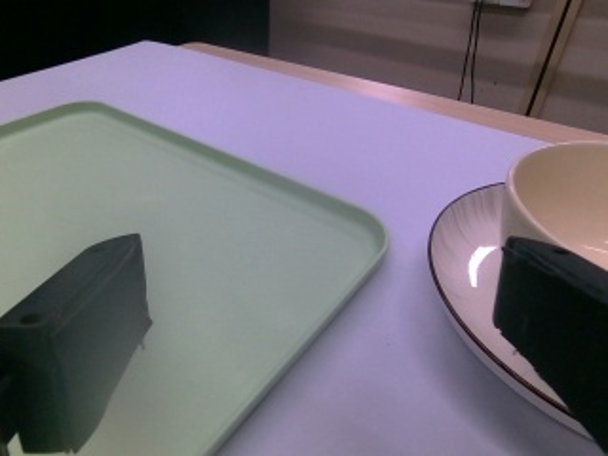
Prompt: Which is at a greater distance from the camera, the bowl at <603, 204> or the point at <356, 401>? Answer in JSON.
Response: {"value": "bowl at <603, 204>"}

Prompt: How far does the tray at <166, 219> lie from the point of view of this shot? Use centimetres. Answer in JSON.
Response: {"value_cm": 28.3}

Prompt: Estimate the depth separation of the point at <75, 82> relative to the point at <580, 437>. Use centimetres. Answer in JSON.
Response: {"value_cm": 33.6}

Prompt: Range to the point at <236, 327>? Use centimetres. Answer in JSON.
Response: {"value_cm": 21.3}

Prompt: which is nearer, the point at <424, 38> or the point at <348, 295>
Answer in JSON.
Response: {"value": "point at <348, 295>"}

